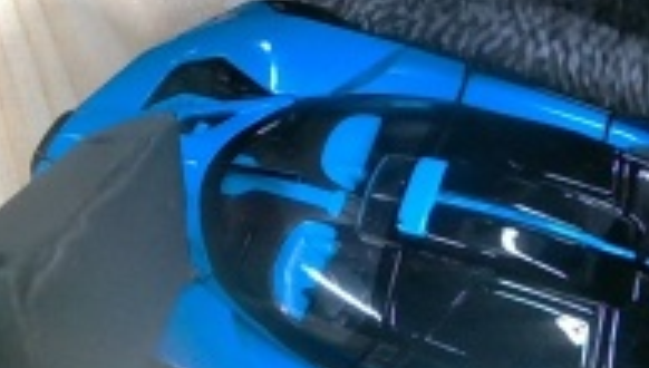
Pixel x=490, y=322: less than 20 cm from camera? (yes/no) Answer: Yes
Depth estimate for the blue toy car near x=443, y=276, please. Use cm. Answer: 9.2
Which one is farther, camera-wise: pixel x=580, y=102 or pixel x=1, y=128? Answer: pixel x=1, y=128
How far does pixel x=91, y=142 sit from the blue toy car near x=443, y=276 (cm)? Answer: 4.4
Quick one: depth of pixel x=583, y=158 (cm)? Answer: 10.1
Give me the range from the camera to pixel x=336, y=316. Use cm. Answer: 9.8
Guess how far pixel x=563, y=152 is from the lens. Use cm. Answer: 10.2
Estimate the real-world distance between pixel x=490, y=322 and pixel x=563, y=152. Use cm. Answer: 2.9
